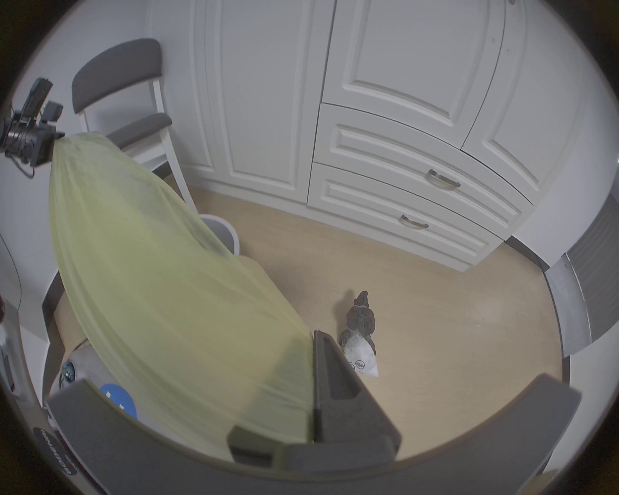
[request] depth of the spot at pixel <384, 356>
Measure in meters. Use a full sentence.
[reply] Along the camera's viewing axis, the spot at pixel <384, 356> is 0.411 meters out.
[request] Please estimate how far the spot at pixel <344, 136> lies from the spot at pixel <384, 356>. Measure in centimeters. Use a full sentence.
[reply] The distance separating the spot at pixel <344, 136> and the spot at pixel <384, 356> is roughly 63.8 centimeters.
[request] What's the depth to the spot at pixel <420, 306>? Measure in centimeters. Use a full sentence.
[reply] The spot at pixel <420, 306> lies at roughly 51.8 centimeters from the camera.
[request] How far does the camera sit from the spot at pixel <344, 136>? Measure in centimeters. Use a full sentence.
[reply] Measured from the camera, the spot at pixel <344, 136> is 40.8 centimeters away.
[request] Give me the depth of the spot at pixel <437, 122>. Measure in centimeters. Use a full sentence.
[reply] The spot at pixel <437, 122> lies at roughly 29.1 centimeters from the camera.
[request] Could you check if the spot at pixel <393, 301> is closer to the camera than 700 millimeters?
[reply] yes
